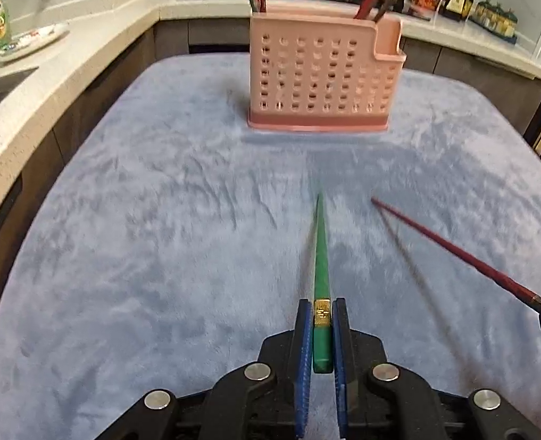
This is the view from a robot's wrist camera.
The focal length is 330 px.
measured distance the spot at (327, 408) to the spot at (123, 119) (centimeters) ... 42
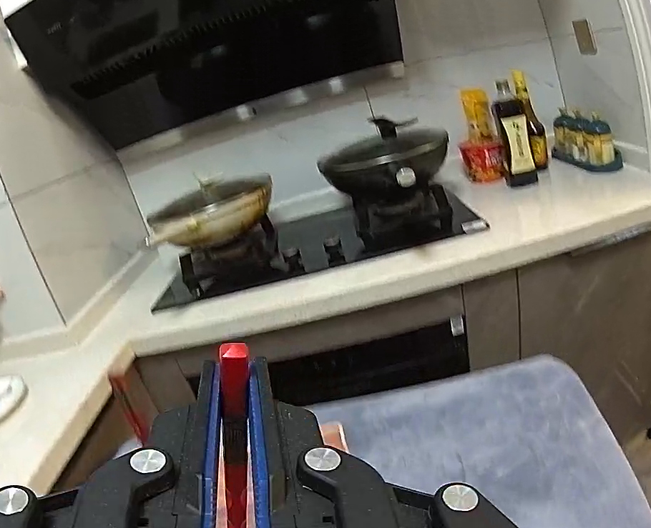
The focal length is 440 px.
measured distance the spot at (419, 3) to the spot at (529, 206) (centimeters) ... 69
